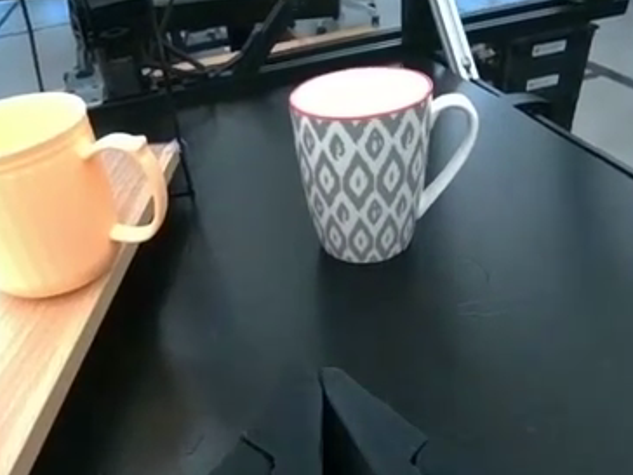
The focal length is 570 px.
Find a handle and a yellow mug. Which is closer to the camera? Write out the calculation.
Handle: pixel (449, 101), depth: about 32.9 cm
Yellow mug: pixel (9, 160), depth: about 25.6 cm
Depths: 25.6 < 32.9
Closer to the camera: yellow mug
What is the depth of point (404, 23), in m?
0.686
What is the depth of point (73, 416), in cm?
30.5
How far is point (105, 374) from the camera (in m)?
0.328
